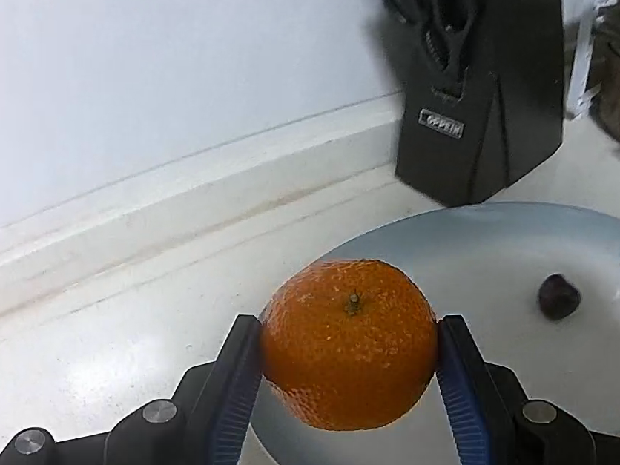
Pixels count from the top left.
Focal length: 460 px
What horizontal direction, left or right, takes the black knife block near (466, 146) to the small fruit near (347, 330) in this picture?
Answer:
left
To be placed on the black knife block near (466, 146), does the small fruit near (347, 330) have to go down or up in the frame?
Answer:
up
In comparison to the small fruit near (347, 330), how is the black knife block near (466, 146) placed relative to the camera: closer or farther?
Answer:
farther
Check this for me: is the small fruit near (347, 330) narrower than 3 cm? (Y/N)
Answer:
N
